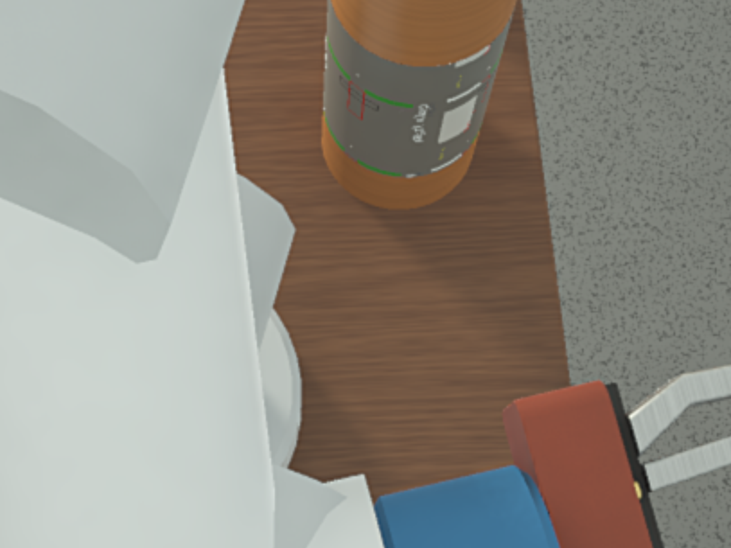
- What's the distance from my viewpoint to the spot at pixel 162,38 in m? Roughly is fine. Digits only.
= 0.26
- distance from the spot at pixel 403,200 to the spot at pixel 124,250 in m? Roughly is fine. Digits only.
= 0.42
- Given the spot at pixel 403,200 and the spot at pixel 512,480, return the one farther from the camera.
= spot at pixel 403,200
